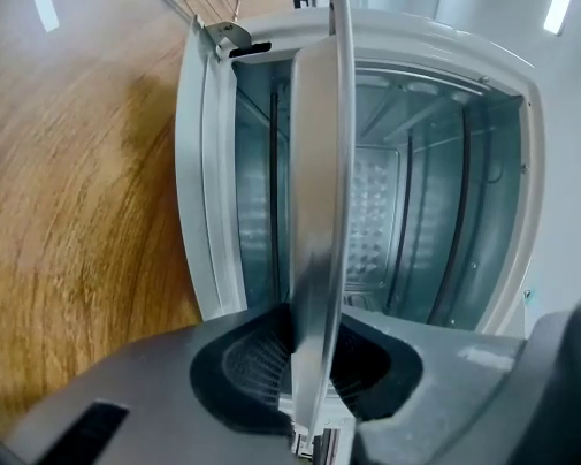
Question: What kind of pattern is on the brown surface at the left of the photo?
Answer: Wood grain

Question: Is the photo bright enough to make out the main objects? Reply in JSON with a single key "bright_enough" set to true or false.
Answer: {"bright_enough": true}

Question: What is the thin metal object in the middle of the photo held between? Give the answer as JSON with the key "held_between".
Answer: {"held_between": "the gripper's two black fingertips"}

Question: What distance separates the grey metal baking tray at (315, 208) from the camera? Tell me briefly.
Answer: The camera is 6 cm from the grey metal baking tray at (315, 208).

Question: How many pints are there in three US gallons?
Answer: There are 24 pints in three US gallons.

